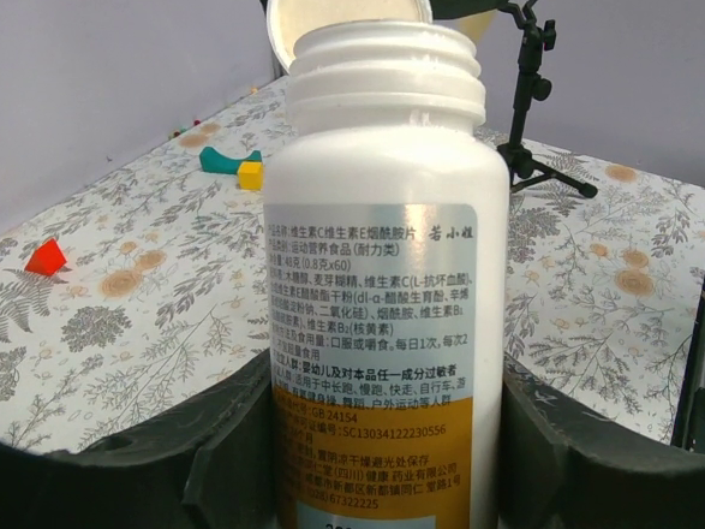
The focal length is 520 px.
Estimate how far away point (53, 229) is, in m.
0.588
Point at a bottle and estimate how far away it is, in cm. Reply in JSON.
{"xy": [387, 186], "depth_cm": 8.2}
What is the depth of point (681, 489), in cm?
4.6
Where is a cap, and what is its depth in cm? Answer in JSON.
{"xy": [298, 18], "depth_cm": 16.0}
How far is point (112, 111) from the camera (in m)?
0.673
